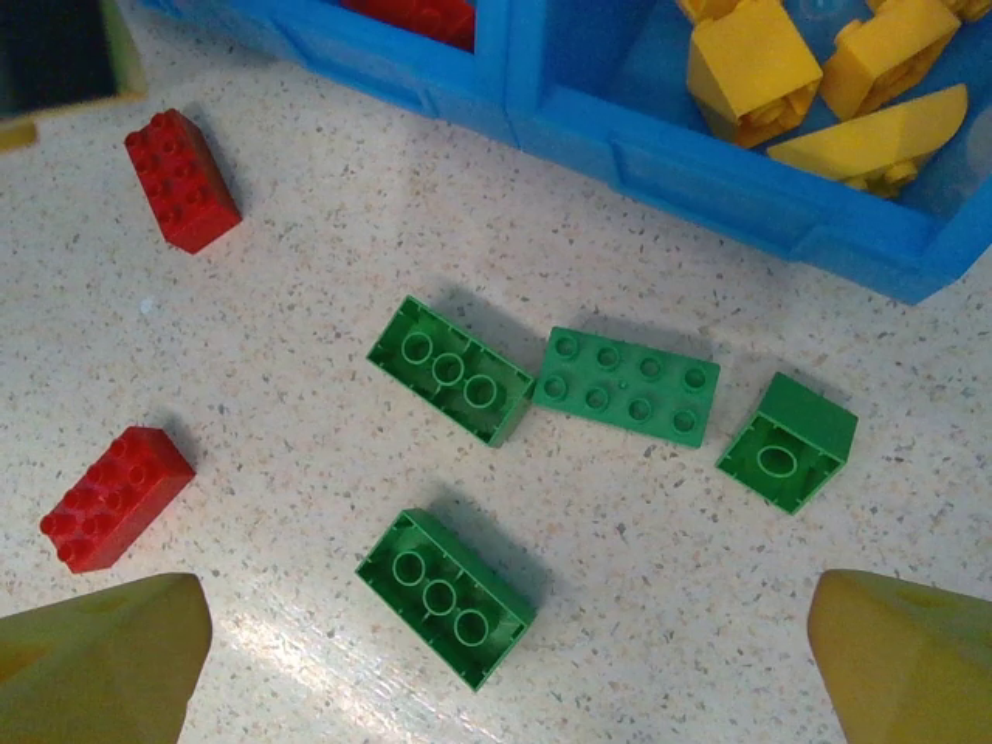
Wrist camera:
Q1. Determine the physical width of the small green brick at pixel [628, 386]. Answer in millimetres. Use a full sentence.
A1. Width-wise, the small green brick at pixel [628, 386] comes in at 30 mm.

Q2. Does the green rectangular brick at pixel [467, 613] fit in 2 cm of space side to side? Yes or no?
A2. no

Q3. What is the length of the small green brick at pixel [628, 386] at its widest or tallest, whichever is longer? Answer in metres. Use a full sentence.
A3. The object referred to as the small green brick at pixel [628, 386] is roughly 0.062 m long.

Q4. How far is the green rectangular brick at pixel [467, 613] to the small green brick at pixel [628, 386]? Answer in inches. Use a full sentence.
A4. The actual distance between the green rectangular brick at pixel [467, 613] and the small green brick at pixel [628, 386] is close to 4.1 in.

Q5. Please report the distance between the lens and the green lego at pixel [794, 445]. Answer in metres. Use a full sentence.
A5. In camera coordinates, the green lego at pixel [794, 445] has a depth of 0.205 m.

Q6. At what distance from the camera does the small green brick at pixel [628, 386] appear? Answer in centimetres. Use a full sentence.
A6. The distance between the lens and the small green brick at pixel [628, 386] is 22.4 cm.

